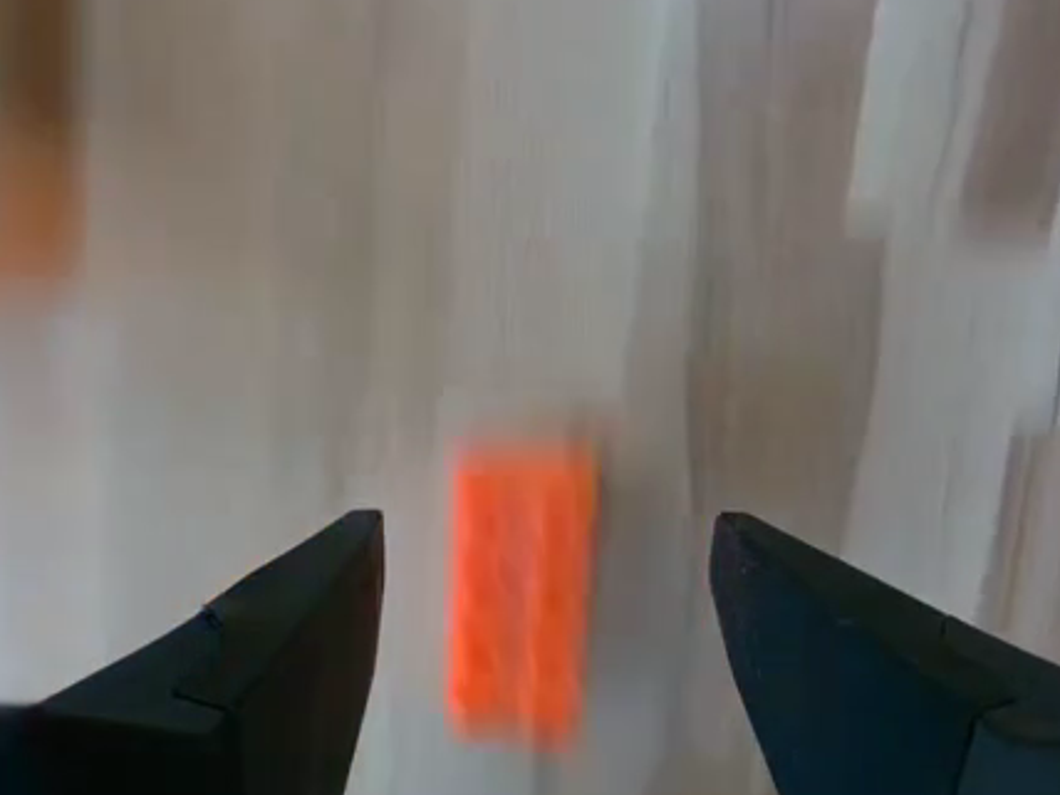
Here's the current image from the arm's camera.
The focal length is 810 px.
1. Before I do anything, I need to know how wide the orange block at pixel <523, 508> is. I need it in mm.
32
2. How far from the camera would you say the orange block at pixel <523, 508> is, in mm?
181
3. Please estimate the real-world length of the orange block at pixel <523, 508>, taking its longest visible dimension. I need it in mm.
75
